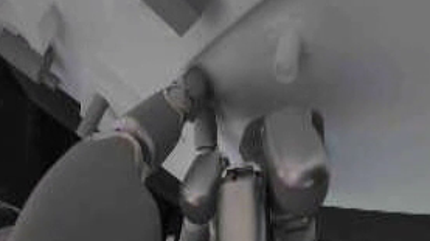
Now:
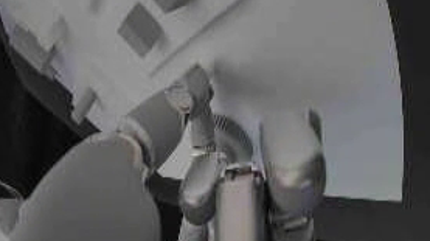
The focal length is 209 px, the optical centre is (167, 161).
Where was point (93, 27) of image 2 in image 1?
[97, 8]
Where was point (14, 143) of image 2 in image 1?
[26, 159]
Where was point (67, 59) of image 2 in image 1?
[68, 61]
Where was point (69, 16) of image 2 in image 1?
[62, 1]
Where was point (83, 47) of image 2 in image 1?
[85, 41]
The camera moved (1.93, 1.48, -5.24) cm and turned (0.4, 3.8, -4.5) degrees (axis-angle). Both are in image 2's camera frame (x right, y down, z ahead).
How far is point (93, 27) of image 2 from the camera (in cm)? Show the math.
In image 1: (97, 8)
Lens distortion: too large to triangulate
Estimated depth ≈ 16.7 cm
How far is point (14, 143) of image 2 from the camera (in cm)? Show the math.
In image 1: (26, 159)
Lens distortion: too large to triangulate
Estimated depth ≈ 117.7 cm
